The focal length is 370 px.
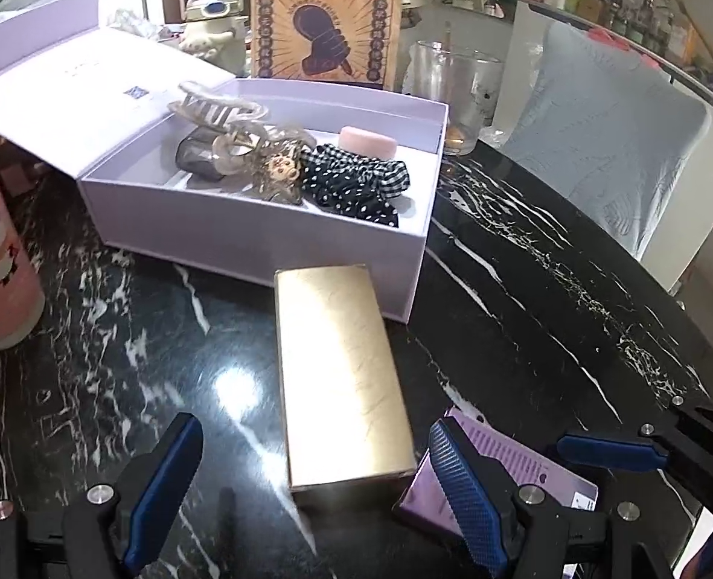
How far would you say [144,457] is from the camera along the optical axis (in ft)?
0.256

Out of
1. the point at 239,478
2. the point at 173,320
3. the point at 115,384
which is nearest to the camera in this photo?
the point at 239,478

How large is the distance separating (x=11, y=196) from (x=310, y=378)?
41.8 cm

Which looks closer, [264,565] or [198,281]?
[264,565]

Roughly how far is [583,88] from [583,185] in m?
0.238

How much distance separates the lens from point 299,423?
12.0 centimetres

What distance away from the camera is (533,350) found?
0.201m

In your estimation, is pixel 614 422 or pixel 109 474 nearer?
pixel 109 474

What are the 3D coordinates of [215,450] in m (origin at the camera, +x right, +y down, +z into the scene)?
(-0.061, 0.071, 0.144)

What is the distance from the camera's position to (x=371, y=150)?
286 millimetres

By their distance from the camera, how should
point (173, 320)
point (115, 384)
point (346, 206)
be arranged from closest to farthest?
1. point (115, 384)
2. point (173, 320)
3. point (346, 206)

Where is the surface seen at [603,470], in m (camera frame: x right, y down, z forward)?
(0.138, 0.092, 0.150)

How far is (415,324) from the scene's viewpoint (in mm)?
205

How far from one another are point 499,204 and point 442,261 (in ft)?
0.354

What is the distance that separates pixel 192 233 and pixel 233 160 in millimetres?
87

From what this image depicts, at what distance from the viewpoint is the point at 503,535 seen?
2.43 inches

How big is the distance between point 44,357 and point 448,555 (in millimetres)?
241

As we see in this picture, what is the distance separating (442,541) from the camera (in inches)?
5.00

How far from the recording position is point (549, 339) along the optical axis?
0.681ft

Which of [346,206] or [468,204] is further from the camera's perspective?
[468,204]

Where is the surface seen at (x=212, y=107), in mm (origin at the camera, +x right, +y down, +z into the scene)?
(-105, -143, 245)

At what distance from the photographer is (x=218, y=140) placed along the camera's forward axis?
24.9cm

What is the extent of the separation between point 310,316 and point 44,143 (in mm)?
240
